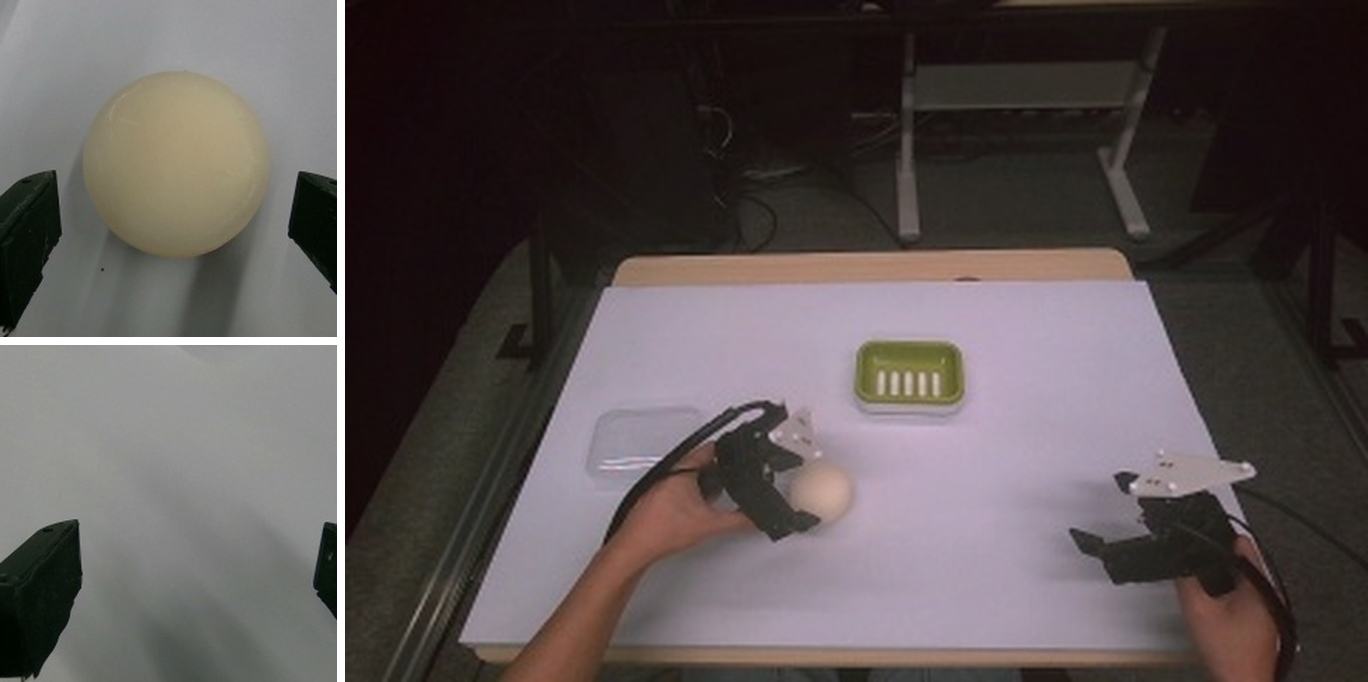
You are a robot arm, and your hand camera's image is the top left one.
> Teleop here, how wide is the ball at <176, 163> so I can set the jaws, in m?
Roughly 0.064 meters
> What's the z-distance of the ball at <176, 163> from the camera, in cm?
Roughly 9.8 centimeters
